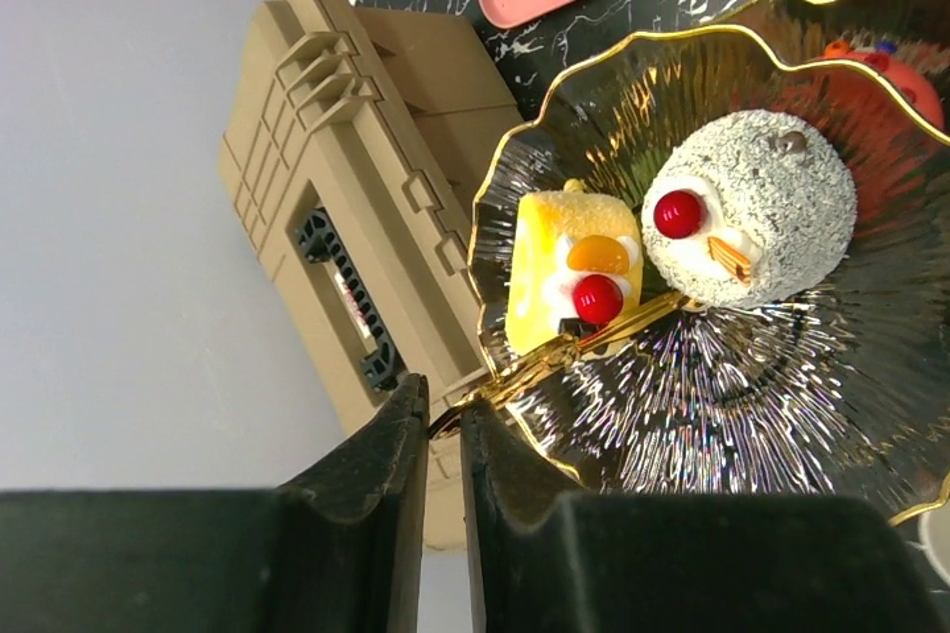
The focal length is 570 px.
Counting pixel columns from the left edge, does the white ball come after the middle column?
yes
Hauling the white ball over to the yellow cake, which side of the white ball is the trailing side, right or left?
right
